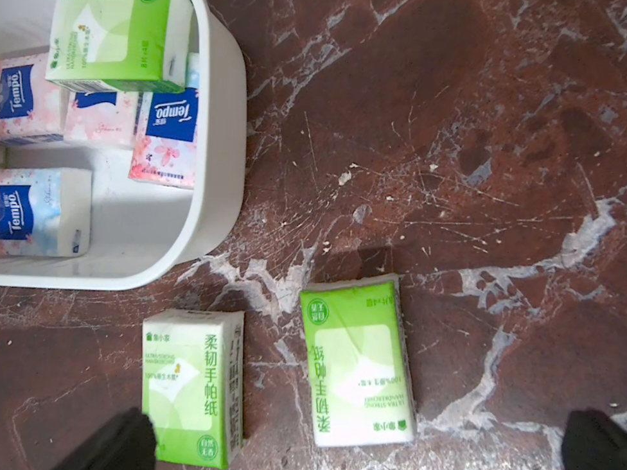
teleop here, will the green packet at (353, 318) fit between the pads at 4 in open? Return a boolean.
true
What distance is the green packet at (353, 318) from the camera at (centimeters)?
22.0 cm
